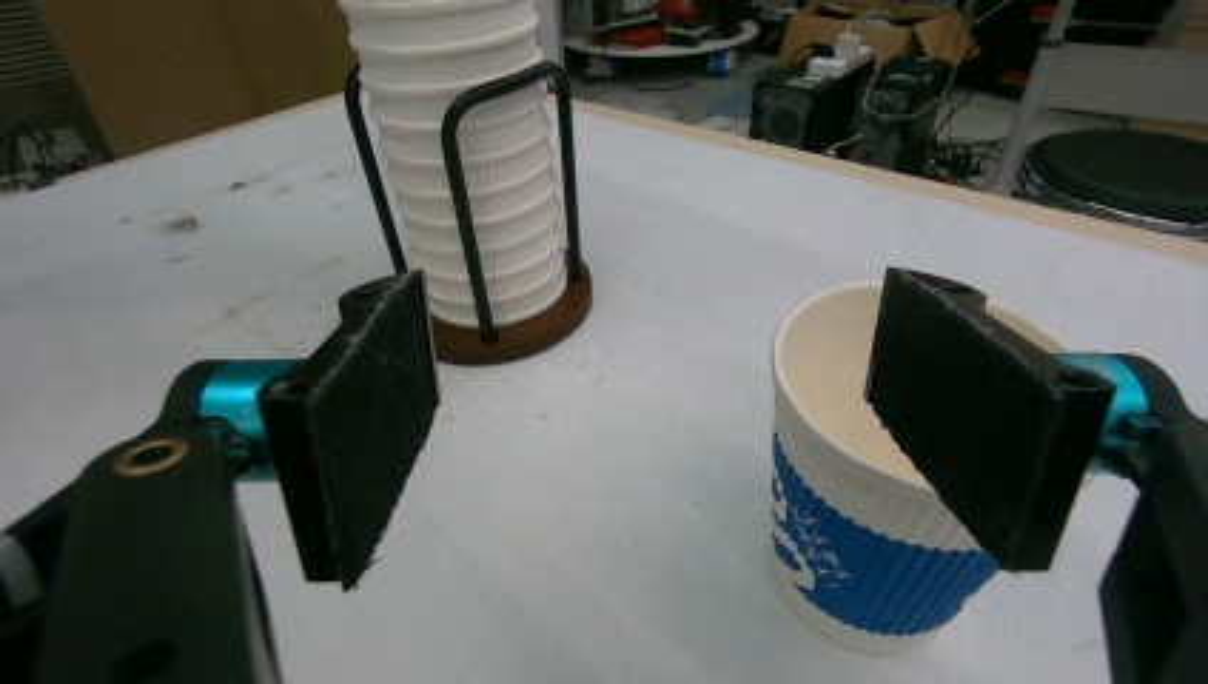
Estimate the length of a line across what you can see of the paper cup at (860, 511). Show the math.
Actual size: about 9.9 cm
Opposite edges: (783, 326), (915, 642)
Size in pixels = sqrt((915 - 783)^2 + (642 - 326)^2) = 342 px
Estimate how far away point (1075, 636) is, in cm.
18.8
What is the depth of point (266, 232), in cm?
42.6
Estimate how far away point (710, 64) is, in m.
2.894
